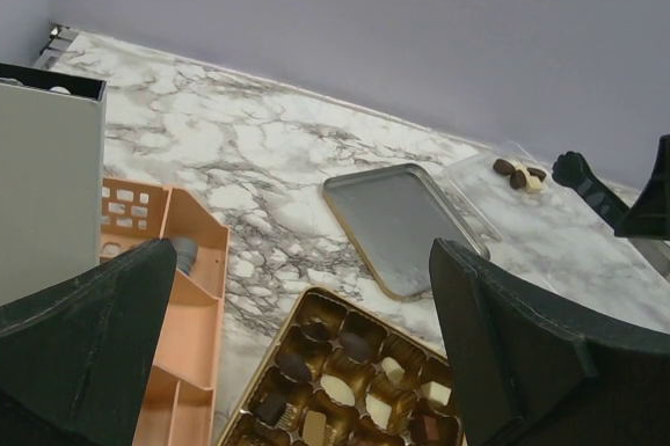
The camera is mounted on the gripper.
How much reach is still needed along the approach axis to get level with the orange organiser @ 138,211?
18.4 cm
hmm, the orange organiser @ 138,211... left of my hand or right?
left
